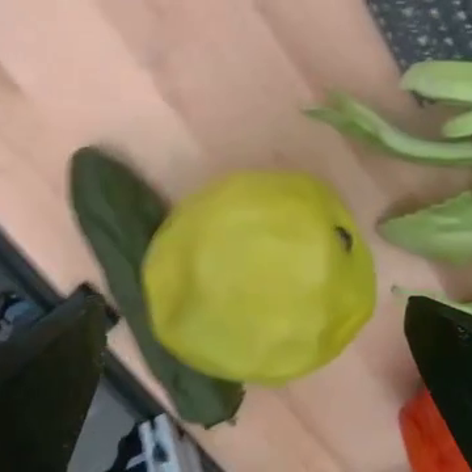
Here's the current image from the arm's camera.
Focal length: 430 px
grip width for the lemon at pixel 258,269 (cm): 7.1
estimated depth of the lemon at pixel 258,269 (cm): 11.9
